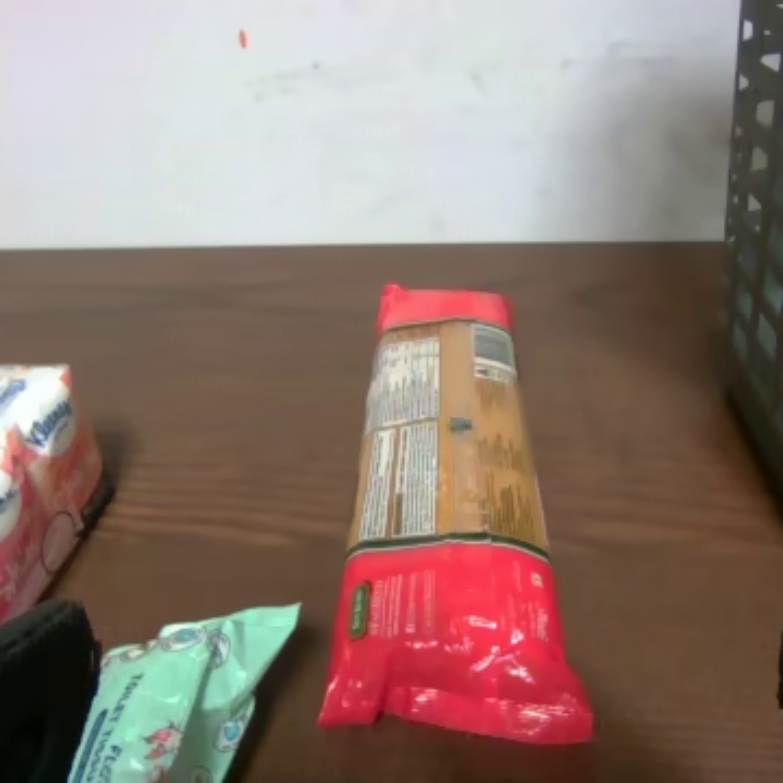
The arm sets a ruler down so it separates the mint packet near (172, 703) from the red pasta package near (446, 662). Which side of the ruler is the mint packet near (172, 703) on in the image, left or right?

left

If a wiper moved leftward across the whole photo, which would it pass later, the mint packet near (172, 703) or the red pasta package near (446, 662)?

the mint packet

